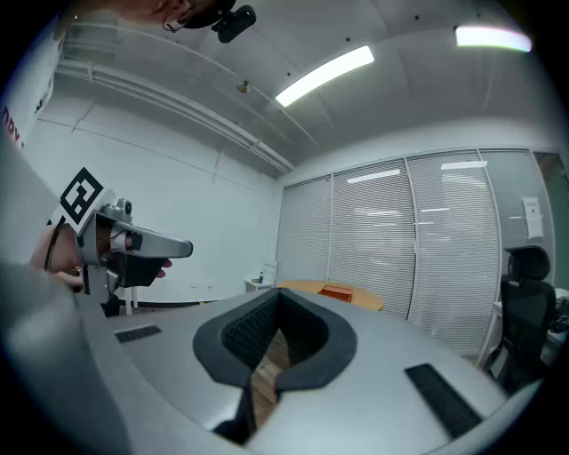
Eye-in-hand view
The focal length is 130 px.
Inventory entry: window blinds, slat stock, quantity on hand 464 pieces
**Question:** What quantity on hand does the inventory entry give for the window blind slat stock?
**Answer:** The entry gives 464 pieces on hand.

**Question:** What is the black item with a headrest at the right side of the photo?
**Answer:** An office chair

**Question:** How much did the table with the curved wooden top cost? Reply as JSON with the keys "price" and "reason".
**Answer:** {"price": null, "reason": "The photo doesn't show what the table cost."}

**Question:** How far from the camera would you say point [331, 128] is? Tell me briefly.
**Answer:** 7.3ft, roughly.

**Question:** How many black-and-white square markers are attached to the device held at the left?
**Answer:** There is one black-and-white square marker.

